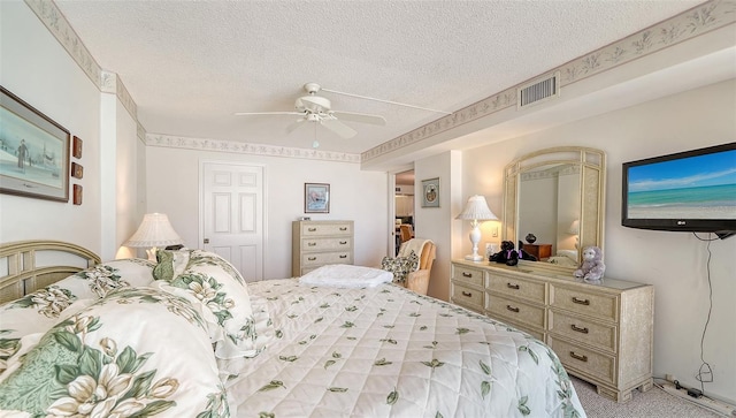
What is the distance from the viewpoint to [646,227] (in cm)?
212

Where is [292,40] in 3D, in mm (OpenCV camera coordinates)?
(-470, -1047, 1896)

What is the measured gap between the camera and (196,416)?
2.19 feet

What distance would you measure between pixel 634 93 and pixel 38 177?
3488 mm

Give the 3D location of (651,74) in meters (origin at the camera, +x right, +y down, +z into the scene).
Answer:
(1.69, -0.80, 1.81)

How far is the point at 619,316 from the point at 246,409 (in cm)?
232

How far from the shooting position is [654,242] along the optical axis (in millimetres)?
2240

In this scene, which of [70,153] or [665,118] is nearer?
[70,153]

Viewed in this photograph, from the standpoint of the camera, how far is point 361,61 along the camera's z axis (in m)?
2.14

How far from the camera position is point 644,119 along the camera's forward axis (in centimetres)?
227

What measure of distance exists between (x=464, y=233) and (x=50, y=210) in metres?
3.67

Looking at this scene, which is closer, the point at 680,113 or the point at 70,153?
the point at 70,153

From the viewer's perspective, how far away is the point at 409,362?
1.21 meters

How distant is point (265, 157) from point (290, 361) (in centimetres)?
399

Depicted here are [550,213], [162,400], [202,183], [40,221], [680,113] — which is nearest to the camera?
[162,400]

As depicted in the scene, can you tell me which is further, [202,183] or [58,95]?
[202,183]

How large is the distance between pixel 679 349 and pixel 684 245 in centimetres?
73

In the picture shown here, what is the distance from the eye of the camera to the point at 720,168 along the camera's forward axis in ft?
5.97

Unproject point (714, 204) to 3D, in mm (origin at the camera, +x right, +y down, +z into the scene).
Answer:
(2102, -28, 1842)

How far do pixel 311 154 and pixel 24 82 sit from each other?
382 centimetres

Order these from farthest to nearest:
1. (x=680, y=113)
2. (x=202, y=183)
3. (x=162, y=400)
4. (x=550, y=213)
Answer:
1. (x=202, y=183)
2. (x=550, y=213)
3. (x=680, y=113)
4. (x=162, y=400)

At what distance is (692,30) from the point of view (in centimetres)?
164

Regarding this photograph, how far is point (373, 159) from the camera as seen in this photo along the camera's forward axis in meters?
4.96
